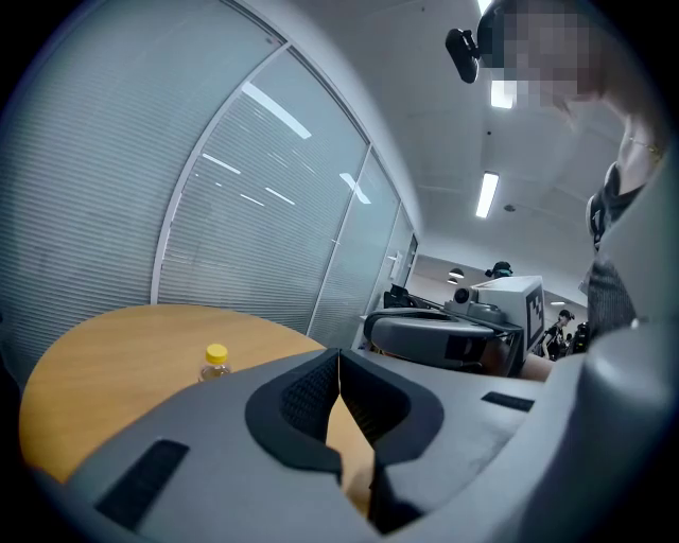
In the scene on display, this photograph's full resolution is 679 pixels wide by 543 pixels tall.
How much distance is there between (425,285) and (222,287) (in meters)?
5.011

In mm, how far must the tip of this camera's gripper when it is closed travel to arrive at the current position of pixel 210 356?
289

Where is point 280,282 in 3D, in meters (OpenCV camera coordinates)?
(-0.391, 0.068, 1.033)

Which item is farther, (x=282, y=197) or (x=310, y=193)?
(x=310, y=193)

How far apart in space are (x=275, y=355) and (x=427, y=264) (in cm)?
455.2

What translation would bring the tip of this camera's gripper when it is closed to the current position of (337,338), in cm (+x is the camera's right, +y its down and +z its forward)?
(-2.3, 73.5, 170.6)

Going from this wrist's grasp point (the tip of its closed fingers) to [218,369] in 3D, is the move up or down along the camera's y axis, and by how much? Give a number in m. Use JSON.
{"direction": "down", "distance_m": 0.131}

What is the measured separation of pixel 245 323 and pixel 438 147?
3.221 m

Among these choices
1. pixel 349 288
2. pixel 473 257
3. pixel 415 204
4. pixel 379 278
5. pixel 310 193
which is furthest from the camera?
pixel 473 257

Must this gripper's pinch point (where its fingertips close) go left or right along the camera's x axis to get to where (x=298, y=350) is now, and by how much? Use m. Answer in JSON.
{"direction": "left", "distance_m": 0.182}

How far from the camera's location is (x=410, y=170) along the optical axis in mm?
2160

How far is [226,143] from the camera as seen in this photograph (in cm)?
54.4

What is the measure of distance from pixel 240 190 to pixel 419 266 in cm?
456.6

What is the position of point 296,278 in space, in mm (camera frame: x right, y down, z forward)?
(-306, 43, 1127)

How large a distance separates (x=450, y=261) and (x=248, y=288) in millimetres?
3957

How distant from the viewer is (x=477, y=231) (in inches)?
118.46

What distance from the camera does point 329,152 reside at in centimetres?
101.3

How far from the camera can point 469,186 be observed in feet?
7.580

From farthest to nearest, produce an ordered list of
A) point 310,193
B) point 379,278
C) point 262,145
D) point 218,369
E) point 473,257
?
point 473,257
point 379,278
point 310,193
point 262,145
point 218,369

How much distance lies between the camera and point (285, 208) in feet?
2.993

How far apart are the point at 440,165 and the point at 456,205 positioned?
1240mm

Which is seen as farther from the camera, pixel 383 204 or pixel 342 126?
pixel 383 204

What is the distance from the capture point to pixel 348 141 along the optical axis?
3.648ft

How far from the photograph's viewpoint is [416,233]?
3.142 meters

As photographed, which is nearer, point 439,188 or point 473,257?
point 439,188

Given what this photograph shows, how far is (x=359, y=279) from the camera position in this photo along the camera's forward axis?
5.967 feet

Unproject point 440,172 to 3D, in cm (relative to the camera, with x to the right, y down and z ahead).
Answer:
(185.4, -183.3, 235.8)
